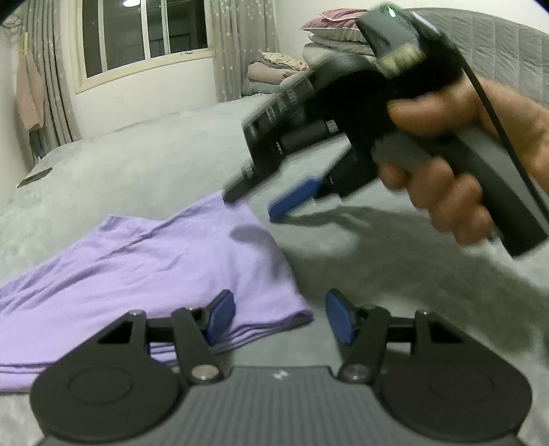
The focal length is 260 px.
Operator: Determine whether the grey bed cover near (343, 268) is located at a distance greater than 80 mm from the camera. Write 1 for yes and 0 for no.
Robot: 1
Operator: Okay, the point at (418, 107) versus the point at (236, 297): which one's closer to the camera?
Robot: point at (418, 107)
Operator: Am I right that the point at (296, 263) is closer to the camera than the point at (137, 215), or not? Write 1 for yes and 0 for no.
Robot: 1
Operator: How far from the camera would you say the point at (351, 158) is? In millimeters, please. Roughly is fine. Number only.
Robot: 199
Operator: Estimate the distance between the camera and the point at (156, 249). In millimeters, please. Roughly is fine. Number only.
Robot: 201
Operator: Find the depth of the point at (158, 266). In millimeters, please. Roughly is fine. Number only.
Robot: 186
